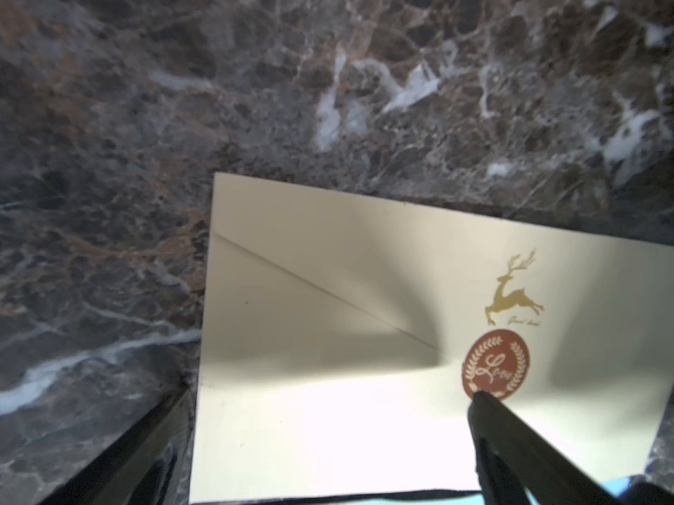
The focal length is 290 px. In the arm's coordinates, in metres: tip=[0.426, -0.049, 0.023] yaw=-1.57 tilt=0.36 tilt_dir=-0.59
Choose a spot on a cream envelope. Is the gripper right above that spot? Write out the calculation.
Cream envelope: pixel (357, 290)
Where the gripper would land: (320, 391)
Error right in the picture ≈ 0.013 m
Error up in the picture ≈ 0.034 m
Picture right, in the arm's axes = (cos(yaw), sin(yaw)) = (cos(-1.57), sin(-1.57)) = (0.001, -1.000)
Picture up, in the arm's axes = (-sin(yaw), cos(yaw)) = (1.000, 0.001)
Move = error right · picture right + error up · picture up = 0.013 · (0.001, -1.000) + 0.034 · (1.000, 0.001) = (0.034, -0.013) m
New position = tip + move = (0.426, -0.049) + (0.034, -0.013) = (0.460, -0.062) m
Length of the move = √(0.034² + (-0.013)²) = 0.036 m
Lined up (within 0.02 m)? 0.036 ≥ 0.02, so no
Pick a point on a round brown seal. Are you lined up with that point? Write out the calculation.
Round brown seal: pixel (497, 363)
Where the gripper would land: (320, 391)
Error right in the picture ≈ 0.071 m
Error up in the picture ≈ 0.002 m
Picture right, in the arm's axes = (cos(yaw), sin(yaw)) = (cos(-1.57), sin(-1.57)) = (0.001, -1.000)
Picture up, in the arm's axes = (-sin(yaw), cos(yaw)) = (1.000, 0.001)
Move = error right · picture right + error up · picture up = 0.071 · (0.001, -1.000) + 0.002 · (1.000, 0.001) = (0.002, -0.071) m
New position = tip + move = (0.426, -0.049) + (0.002, -0.071) = (0.428, -0.120) m
Length of the move = √(0.002² + (-0.071)²) = 0.071 m
Lined up (within 0.02 m)? 0.071 ≥ 0.02, so no
